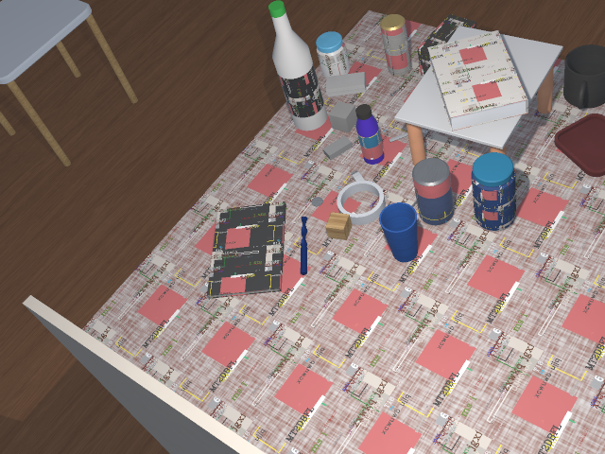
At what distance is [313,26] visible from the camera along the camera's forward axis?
3094 millimetres

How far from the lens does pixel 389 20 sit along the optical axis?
1.587 meters

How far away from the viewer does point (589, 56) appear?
4.913 feet

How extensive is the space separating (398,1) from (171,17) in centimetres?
102.2

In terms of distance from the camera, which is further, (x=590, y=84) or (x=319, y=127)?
(x=319, y=127)

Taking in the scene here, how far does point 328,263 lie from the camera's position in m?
1.409

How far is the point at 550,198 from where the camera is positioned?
138.3 centimetres

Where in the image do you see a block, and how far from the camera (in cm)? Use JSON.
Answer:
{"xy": [337, 148], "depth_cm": 156.3}

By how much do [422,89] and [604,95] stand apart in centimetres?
36.8

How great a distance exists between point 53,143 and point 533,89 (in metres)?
1.990

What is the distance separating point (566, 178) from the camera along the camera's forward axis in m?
1.402

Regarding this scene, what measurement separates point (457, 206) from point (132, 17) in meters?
2.461

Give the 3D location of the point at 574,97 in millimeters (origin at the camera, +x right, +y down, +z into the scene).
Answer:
(537, -255, 1488)

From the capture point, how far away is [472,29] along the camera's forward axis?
58.77 inches

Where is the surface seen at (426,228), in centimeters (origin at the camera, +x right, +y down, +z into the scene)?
(23.2, 0.3, 140.6)

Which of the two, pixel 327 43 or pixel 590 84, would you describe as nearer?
pixel 590 84

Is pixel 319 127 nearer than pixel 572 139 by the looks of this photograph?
No

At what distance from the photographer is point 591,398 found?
1143 mm

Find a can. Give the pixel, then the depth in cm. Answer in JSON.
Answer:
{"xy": [433, 191], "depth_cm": 132.3}
